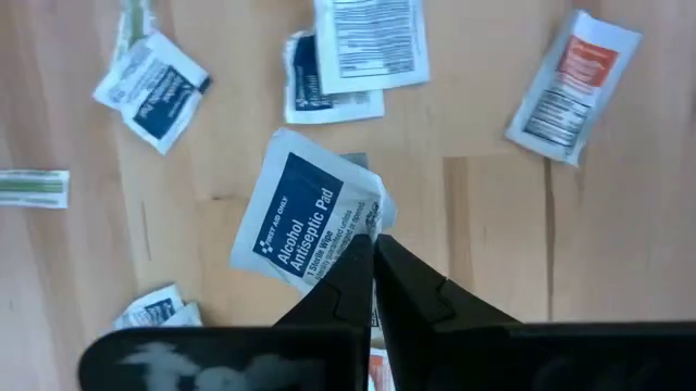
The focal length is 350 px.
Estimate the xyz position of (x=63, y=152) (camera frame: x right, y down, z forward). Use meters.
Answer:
(-0.177, -0.027, 0.219)

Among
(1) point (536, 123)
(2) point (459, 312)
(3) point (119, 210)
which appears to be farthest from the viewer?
(3) point (119, 210)

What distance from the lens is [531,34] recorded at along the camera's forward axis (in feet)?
0.510

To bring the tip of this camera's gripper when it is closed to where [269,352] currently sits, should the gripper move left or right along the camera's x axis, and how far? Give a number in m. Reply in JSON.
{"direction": "left", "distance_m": 0.018}

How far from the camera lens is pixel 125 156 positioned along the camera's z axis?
0.691 ft

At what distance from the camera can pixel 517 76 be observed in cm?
16.0

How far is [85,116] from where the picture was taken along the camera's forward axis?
0.210 m

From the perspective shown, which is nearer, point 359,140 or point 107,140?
point 359,140

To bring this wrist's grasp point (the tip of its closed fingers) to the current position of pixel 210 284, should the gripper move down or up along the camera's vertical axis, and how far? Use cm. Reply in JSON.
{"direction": "down", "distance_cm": 3.6}

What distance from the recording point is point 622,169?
0.525ft

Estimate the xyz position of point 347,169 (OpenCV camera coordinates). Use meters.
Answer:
(0.001, -0.008, 0.113)

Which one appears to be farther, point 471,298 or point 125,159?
point 125,159

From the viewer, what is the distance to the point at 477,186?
0.572 feet

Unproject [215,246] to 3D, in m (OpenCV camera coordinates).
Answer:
(-0.078, 0.030, 0.212)

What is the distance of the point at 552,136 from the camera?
0.528 feet

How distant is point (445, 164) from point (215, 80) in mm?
129

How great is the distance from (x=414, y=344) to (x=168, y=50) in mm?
194

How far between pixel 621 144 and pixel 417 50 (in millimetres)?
102

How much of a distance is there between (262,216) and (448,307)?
7.8 cm

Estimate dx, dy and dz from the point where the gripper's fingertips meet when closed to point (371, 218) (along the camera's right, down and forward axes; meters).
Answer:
(-0.002, -0.011, 0.004)

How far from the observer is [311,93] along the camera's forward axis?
6.84 inches

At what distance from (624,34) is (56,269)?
13.96 inches

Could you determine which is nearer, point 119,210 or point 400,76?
point 400,76

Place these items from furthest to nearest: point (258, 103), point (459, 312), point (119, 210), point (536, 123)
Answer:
point (119, 210), point (258, 103), point (536, 123), point (459, 312)

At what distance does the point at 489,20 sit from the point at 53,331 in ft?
1.139

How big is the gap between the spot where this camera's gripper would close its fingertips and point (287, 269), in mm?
35

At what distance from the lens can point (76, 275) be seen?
9.45 inches
